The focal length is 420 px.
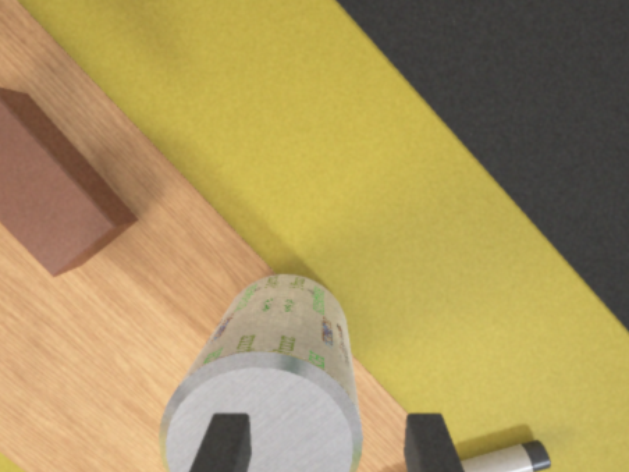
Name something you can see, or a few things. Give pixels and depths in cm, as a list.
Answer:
- can (281, 396): 14.1 cm
- block (31, 178): 21.3 cm

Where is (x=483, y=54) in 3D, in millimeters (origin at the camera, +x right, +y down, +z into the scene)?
(366, -387, 897)

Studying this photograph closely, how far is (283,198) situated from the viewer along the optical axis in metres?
0.241

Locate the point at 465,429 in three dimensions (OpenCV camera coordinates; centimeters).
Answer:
(10.1, 13.0, 26.5)

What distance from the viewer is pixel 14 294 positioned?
253 mm

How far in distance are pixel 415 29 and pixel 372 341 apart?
0.829 m

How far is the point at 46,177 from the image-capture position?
21.3 centimetres

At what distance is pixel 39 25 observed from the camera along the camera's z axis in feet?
0.748

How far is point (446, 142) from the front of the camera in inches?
9.21

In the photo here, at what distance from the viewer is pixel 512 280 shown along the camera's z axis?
9.71 inches

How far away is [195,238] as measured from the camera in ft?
0.803

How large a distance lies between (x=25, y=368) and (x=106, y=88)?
174mm

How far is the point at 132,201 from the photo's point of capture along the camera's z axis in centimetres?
24.2
